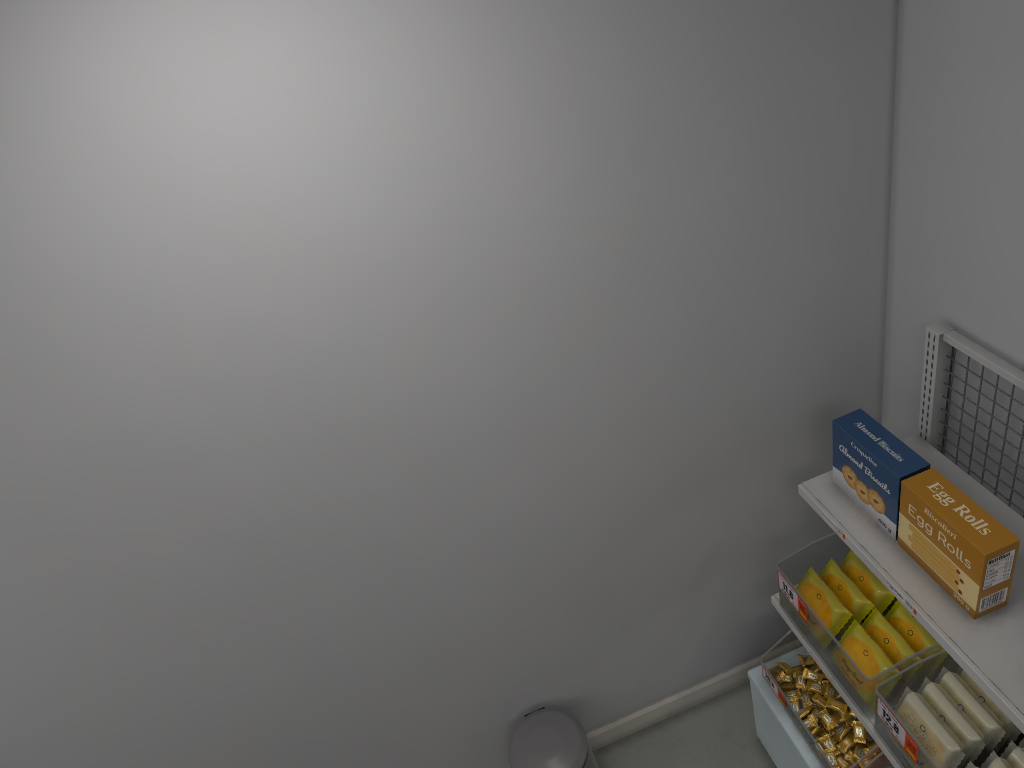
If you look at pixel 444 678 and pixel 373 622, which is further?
pixel 444 678

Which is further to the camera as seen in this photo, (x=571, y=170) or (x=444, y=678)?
(x=444, y=678)

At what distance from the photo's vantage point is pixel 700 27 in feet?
4.589

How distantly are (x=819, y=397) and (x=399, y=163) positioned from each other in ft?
4.225

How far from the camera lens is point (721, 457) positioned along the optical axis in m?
2.019

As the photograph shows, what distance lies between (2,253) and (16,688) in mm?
1094

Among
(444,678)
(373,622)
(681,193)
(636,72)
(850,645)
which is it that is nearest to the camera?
(636,72)

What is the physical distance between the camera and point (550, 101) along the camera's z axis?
4.565ft

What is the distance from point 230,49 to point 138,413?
0.718 metres

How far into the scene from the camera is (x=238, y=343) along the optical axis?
4.805 ft

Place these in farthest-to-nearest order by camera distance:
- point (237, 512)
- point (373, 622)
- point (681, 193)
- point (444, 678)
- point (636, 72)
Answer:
point (444, 678), point (373, 622), point (237, 512), point (681, 193), point (636, 72)

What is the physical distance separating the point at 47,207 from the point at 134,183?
0.144m

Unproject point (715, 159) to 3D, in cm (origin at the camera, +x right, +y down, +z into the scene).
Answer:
(42.2, -46.5, 155.0)

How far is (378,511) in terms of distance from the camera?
178.1 centimetres

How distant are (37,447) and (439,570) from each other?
3.121 ft

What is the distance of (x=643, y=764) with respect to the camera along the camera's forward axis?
2500 mm

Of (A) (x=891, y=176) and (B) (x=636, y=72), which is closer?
(B) (x=636, y=72)

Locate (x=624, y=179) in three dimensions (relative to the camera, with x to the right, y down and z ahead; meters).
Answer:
(0.228, -0.414, 1.515)

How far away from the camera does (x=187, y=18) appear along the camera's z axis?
1.165 metres

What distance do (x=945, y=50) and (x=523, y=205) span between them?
850 mm

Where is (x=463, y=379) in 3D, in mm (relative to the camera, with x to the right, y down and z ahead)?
(-107, -10, 1656)

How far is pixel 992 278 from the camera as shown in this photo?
1524 millimetres

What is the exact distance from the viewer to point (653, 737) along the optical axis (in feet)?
8.407
